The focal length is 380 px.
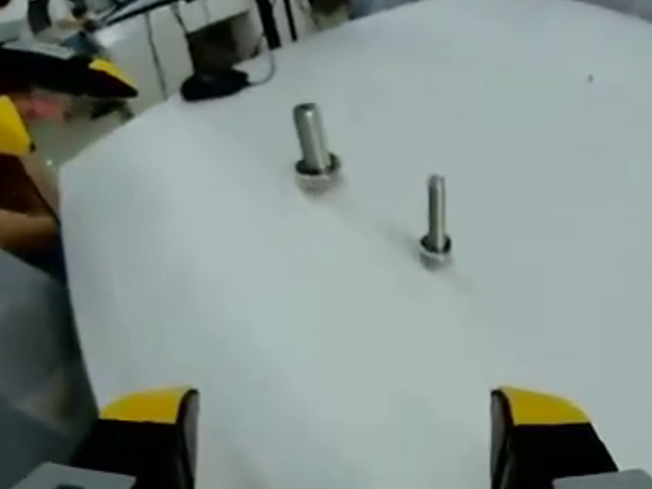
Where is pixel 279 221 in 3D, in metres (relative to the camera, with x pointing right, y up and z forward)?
(-0.035, 0.018, 0.286)

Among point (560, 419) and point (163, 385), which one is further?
point (163, 385)

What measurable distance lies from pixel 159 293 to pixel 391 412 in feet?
0.587

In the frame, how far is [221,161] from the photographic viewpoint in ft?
1.210

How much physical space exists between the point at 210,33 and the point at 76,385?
2.438 metres

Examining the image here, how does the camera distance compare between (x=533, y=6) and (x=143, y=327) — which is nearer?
(x=143, y=327)

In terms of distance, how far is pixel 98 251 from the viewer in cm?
30.7

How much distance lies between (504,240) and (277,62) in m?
0.483

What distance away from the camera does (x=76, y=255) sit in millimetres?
311

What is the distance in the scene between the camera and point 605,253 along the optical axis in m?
0.202

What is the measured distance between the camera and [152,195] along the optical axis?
35.3cm

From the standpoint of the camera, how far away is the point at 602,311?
17.7cm

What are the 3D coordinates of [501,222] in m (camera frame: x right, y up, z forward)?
(0.119, 0.014, 0.241)

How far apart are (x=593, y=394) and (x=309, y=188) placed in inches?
9.74

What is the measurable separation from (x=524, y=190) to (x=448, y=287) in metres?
0.109

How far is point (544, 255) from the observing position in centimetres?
21.4

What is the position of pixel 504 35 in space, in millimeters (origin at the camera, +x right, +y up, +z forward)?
(293, 339, 510)

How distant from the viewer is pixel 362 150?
332mm

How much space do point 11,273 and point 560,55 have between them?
2.362 feet

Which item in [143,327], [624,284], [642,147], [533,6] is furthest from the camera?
[533,6]

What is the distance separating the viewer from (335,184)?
303 mm

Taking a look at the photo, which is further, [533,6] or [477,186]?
[533,6]

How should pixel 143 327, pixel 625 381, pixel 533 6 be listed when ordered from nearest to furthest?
1. pixel 625 381
2. pixel 143 327
3. pixel 533 6
